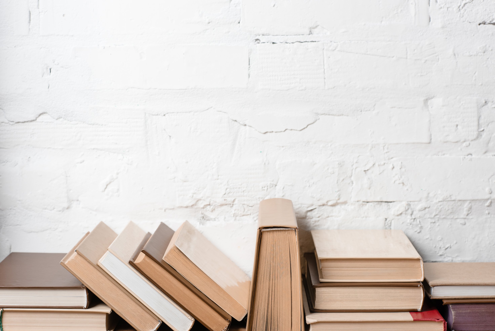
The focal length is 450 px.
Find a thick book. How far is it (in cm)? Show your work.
Pixel: (361, 294)
Edges: (307, 288), (422, 301)
Apparent span = sqrt((422 - 307)**2 + (301 - 288)**2) = 116 px
Real span ~ 14.3 cm
Depth = focal length * real span / apparent span = 450 * 14.3 / 116 = 55.5 cm
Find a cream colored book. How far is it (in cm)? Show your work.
Pixel: (366, 256)
Edges: (315, 250), (422, 261)
Apparent span = sqrt((422 - 315)**2 + (261 - 250)**2) = 108 px
Real span ~ 13.3 cm
Depth = focal length * real span / apparent span = 450 * 13.3 / 108 = 55.4 cm
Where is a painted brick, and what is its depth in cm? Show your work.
Pixel: (166, 66)
Edges: (81, 66), (246, 67)
Apparent span = sqrt((246 - 81)**2 + (67 - 66)**2) = 165 px
Real span ~ 23.5 cm
Depth = focal length * real span / apparent span = 450 * 23.5 / 165 = 64.1 cm
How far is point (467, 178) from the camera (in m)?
0.653
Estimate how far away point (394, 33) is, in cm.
64.0
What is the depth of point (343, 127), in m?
0.650
